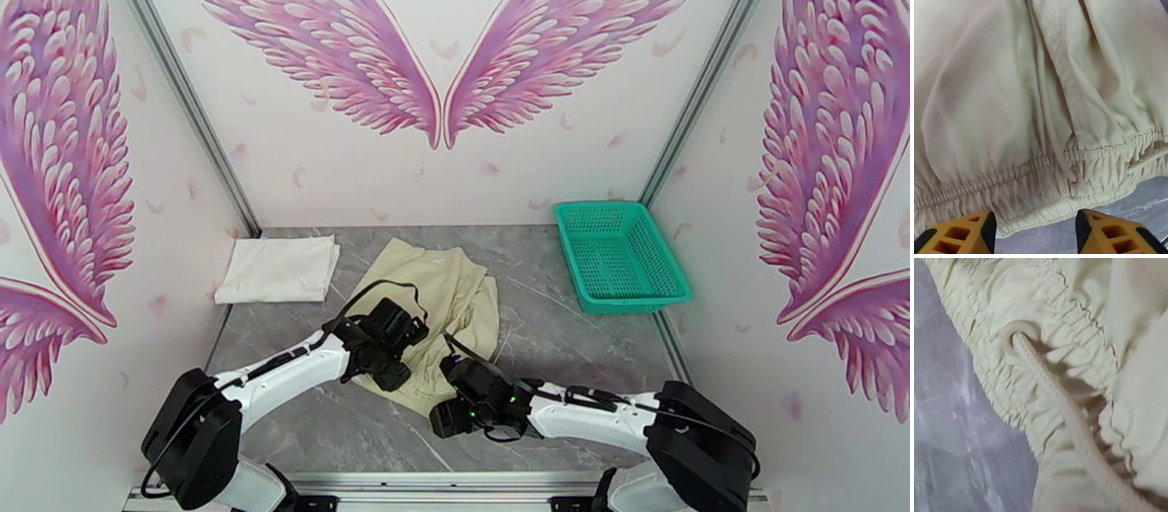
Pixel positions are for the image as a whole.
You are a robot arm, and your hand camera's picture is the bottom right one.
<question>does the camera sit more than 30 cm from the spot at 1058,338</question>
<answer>no</answer>
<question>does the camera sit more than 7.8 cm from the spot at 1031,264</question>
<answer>yes</answer>
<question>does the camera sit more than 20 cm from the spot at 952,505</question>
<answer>no</answer>
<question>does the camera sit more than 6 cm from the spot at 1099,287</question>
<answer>yes</answer>
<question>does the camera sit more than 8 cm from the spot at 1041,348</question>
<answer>yes</answer>
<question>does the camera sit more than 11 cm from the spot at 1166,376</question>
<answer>no</answer>
